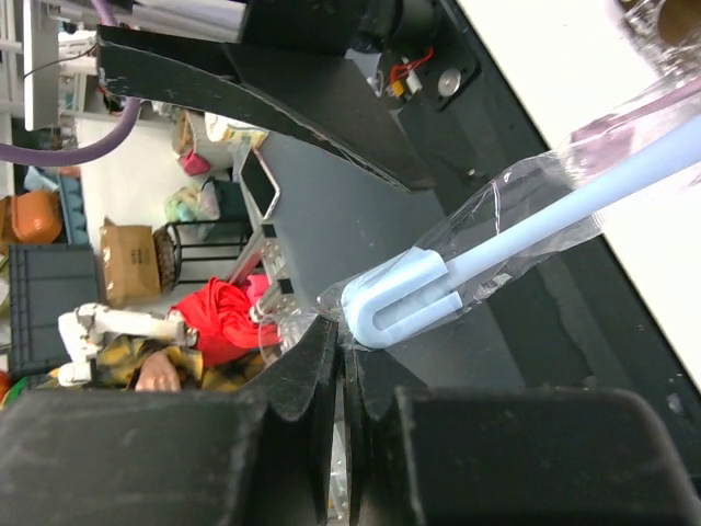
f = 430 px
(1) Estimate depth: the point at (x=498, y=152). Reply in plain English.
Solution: Maybe 0.44 m.
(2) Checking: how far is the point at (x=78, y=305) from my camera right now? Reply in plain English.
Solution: That's 2.05 m.
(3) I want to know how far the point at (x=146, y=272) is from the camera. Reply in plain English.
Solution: 2.09 m.
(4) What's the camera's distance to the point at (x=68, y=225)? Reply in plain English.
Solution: Approximately 2.29 m.
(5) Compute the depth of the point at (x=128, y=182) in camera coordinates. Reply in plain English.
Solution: Looks like 2.50 m.
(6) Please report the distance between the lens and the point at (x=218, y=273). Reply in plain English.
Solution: Looks like 2.35 m.
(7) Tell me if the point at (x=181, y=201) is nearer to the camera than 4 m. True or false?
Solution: true
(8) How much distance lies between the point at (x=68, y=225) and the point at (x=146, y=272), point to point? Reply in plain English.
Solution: Roughly 0.60 m.
